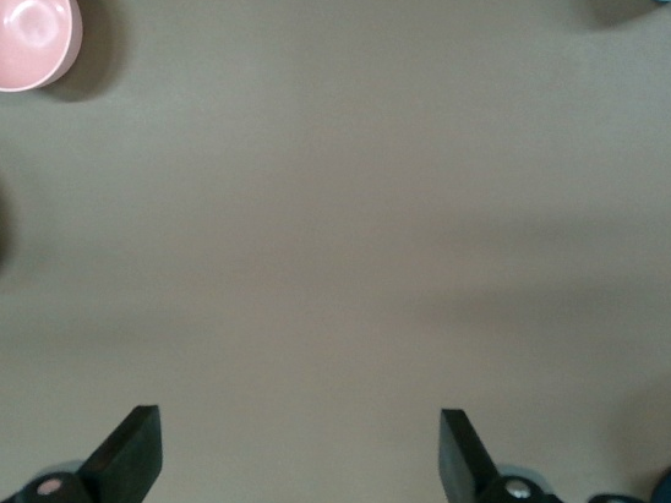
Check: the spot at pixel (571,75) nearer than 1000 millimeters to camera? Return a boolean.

True

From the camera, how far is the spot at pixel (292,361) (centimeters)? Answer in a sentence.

Along the camera's viewing axis, the spot at pixel (292,361) is 55.8 centimeters out.

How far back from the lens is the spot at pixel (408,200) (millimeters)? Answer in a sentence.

The camera is separated from the spot at pixel (408,200) by 504 millimeters.

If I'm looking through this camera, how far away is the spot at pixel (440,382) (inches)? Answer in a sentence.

The distance between the lens and the spot at pixel (440,382) is 21.9 inches.

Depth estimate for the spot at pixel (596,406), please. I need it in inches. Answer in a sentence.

From where the picture was taken, the spot at pixel (596,406) is about 21.9 inches away.

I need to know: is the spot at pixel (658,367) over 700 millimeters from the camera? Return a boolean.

False

